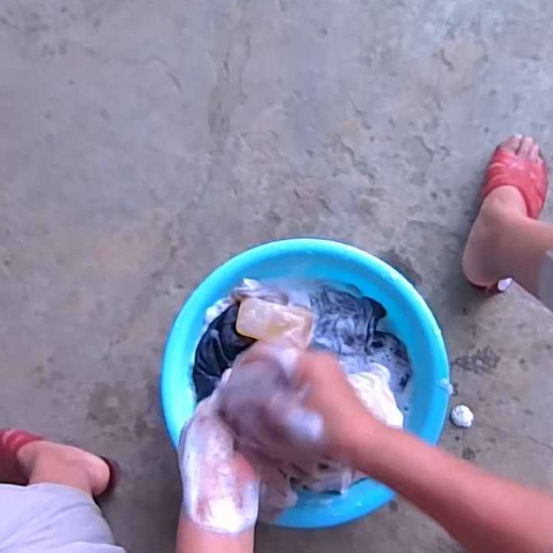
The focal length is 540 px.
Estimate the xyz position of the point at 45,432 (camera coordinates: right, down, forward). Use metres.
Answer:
(-0.376, 0.256, 0.866)

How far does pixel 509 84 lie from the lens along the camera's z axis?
87.5 cm

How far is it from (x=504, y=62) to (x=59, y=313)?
81.4 cm

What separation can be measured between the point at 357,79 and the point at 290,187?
207 mm

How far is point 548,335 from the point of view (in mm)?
773

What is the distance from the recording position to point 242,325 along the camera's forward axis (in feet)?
2.372

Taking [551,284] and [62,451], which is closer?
[551,284]

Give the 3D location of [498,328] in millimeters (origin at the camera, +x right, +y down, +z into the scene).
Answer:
(329, 78, 788)

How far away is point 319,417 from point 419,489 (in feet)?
0.290

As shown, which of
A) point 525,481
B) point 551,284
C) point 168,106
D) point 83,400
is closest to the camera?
point 551,284

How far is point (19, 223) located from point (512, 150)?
80.2 cm

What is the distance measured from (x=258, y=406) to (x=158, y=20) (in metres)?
0.814

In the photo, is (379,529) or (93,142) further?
(93,142)

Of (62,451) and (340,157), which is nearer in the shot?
(62,451)

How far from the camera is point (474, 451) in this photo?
0.751 m

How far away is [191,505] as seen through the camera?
408 millimetres

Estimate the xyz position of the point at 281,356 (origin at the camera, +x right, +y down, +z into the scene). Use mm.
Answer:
(4, 64, 420)

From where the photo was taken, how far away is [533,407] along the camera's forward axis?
75.6cm

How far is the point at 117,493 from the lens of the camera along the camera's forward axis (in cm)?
82.2

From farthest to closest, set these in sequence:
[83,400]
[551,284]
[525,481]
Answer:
1. [83,400]
2. [525,481]
3. [551,284]

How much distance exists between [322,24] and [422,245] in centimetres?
40.8

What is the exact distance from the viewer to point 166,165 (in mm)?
931

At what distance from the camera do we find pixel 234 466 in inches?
17.14
